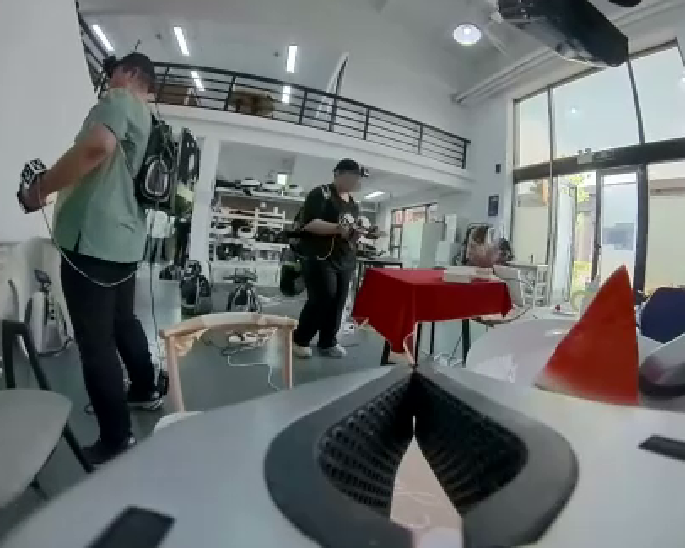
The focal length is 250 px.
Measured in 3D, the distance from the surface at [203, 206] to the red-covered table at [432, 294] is 3.90 m.
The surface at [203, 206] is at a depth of 3.87 m.
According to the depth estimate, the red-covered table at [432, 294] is 1.24 m from the camera.
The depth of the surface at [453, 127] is 5.09 m.
